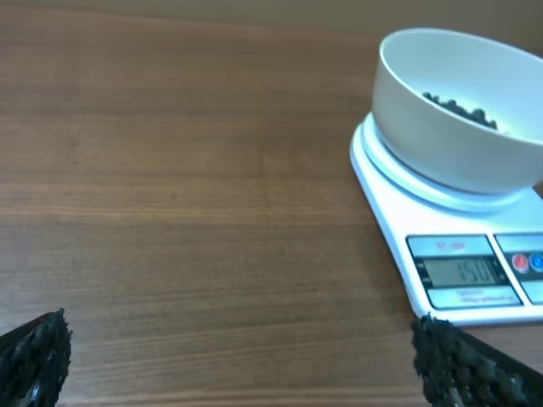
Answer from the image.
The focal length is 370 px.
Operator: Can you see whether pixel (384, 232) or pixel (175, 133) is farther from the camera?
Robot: pixel (175, 133)
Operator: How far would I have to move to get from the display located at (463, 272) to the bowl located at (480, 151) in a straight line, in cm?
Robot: ~8.2cm
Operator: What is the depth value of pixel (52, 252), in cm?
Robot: ~23.7cm
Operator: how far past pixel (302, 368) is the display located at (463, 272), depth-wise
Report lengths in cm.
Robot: ~4.5cm
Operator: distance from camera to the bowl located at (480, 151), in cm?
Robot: ~23.9cm
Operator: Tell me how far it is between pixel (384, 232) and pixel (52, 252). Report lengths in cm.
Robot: ~23.3cm
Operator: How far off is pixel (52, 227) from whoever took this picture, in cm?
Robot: ~25.1cm
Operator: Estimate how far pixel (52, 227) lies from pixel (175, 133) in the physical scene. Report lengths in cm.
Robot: ~13.9cm
